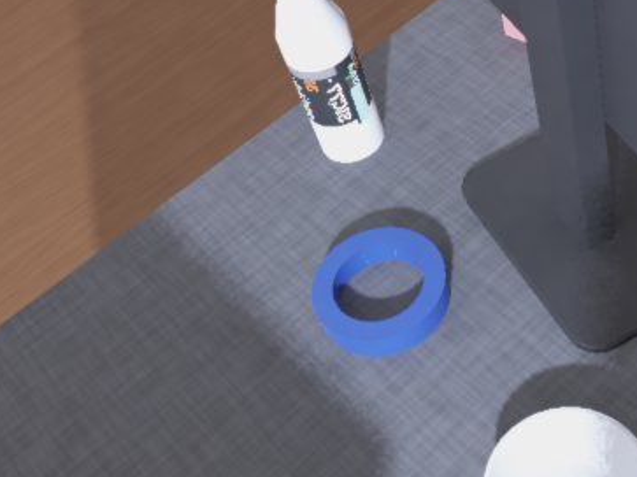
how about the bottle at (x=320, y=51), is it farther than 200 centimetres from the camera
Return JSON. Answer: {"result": false}
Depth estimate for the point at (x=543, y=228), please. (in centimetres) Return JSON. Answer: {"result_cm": 80.9}
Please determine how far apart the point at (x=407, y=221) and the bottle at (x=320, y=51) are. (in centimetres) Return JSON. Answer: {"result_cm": 16.3}
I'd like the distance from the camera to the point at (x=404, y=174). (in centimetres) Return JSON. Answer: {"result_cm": 90.2}
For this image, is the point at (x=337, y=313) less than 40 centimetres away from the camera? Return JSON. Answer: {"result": false}
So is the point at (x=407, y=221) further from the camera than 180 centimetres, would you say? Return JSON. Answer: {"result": false}
